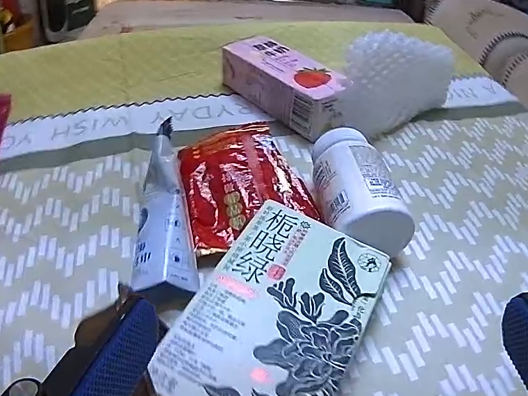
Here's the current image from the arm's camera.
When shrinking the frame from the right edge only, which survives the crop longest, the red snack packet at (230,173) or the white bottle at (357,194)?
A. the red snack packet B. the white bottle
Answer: A.
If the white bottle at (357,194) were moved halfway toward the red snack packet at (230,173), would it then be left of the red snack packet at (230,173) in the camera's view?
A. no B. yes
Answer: A.
